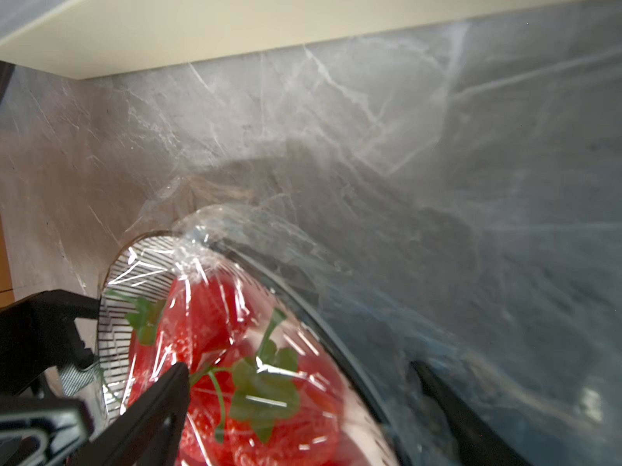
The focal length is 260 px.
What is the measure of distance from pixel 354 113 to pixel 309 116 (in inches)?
0.79

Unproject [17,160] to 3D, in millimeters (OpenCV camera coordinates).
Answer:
(-430, -98, 356)

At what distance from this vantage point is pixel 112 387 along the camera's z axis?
0.509 feet

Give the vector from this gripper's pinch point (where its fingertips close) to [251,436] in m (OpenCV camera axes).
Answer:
(-0.019, 0.025, 0.006)

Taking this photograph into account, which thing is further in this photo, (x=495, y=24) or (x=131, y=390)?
(x=131, y=390)

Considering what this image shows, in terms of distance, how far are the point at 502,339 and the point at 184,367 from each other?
0.11 metres

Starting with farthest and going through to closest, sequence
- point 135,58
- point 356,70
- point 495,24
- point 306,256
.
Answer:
1. point 135,58
2. point 306,256
3. point 356,70
4. point 495,24

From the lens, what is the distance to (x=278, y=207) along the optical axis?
123 millimetres

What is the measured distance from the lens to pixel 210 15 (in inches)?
3.60

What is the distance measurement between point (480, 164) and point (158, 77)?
181 mm

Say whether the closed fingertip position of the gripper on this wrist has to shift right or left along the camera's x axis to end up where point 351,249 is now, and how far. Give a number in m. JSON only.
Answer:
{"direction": "right", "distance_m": 0.021}

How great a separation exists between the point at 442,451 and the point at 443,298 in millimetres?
42

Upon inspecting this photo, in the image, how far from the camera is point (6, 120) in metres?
0.36

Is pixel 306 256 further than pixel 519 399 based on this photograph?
Yes

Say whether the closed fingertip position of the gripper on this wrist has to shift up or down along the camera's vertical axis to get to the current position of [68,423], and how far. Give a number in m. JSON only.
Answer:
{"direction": "down", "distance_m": 0.022}

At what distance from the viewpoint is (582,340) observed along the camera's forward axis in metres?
0.08

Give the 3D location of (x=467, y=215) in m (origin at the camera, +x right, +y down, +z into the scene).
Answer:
(0.050, -0.005, 0.086)

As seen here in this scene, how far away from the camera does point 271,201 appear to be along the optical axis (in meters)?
0.12

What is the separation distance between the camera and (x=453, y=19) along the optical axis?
0.08m

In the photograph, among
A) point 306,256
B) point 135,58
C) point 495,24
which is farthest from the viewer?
point 135,58

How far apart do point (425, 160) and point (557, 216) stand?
38 millimetres

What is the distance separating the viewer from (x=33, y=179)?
1.064 ft

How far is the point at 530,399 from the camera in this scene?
8.4 cm

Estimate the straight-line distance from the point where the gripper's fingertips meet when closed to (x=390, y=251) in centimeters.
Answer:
5.5

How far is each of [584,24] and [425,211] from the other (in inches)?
2.20

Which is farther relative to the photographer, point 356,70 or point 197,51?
point 197,51

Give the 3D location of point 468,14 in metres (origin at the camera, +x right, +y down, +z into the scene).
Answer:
(0.046, -0.060, 0.078)
